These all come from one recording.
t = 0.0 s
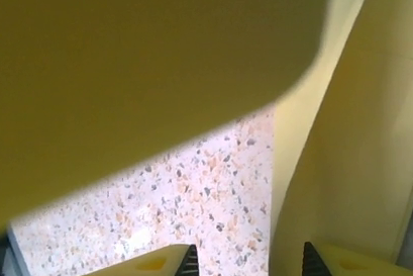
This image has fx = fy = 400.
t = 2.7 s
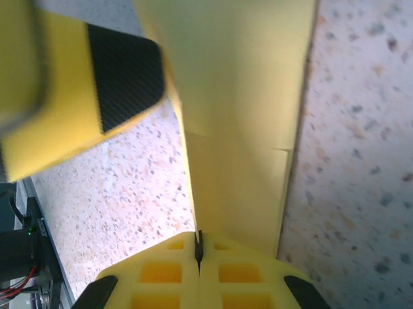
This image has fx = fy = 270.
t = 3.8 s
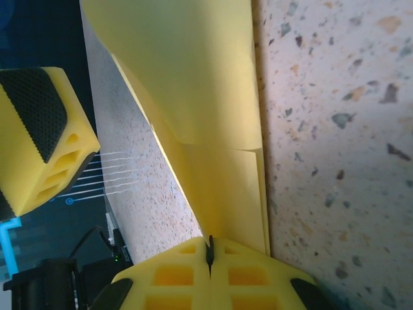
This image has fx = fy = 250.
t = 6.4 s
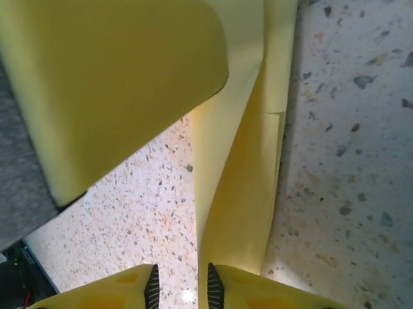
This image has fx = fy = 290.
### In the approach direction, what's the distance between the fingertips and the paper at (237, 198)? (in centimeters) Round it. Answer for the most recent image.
2 cm

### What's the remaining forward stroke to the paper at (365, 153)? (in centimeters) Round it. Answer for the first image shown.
1 cm

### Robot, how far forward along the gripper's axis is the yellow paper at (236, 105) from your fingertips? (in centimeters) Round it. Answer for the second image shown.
3 cm

